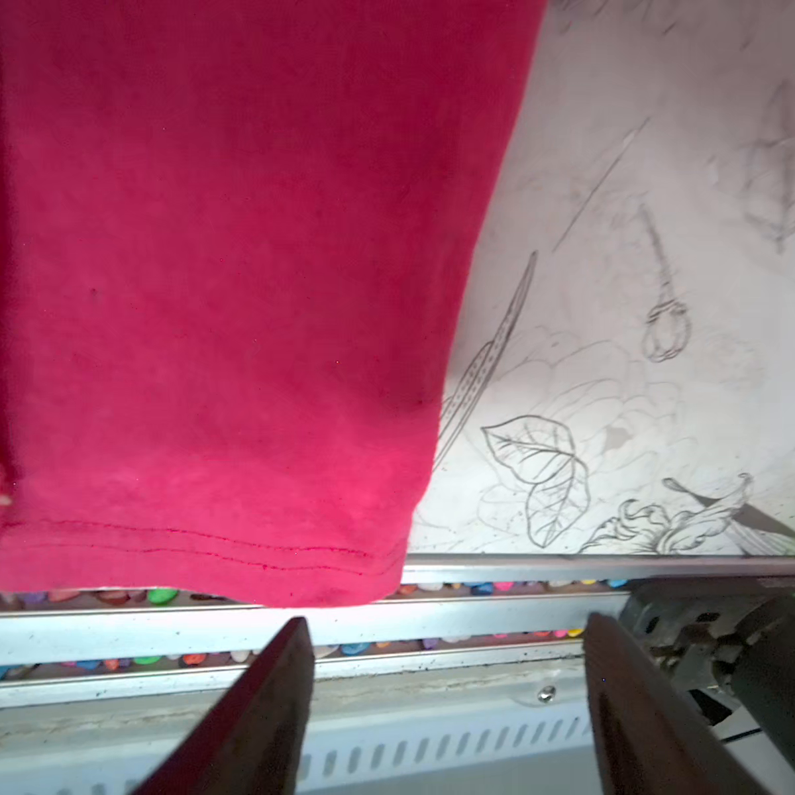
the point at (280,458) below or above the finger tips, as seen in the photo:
above
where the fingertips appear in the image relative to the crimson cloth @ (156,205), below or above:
below
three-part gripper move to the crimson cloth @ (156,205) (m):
0.068 left, then 0.078 up, then 0.044 forward
